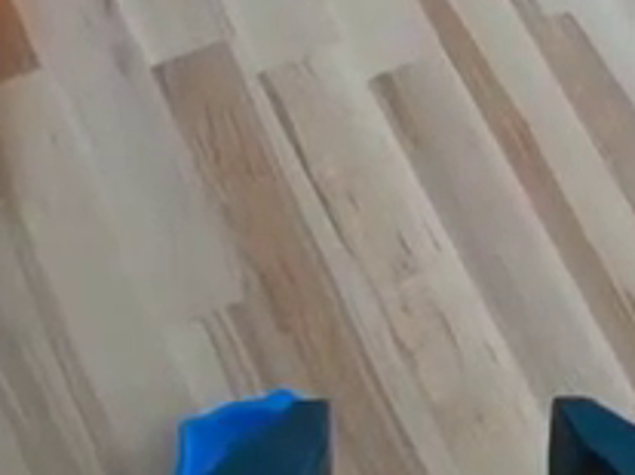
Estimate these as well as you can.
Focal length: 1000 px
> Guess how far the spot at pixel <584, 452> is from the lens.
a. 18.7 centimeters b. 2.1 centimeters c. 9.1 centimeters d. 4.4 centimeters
c
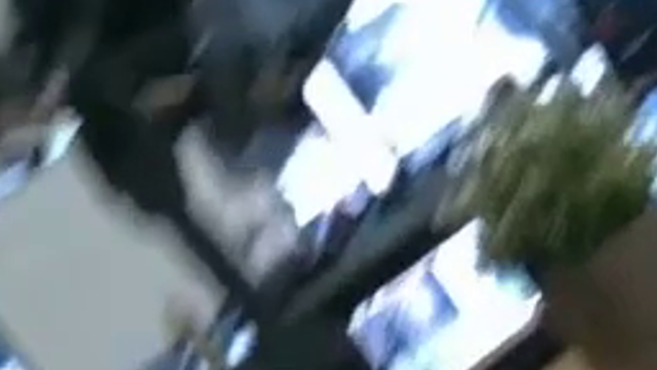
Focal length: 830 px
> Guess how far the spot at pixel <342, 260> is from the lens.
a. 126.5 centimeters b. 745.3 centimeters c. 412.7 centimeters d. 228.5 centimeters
a
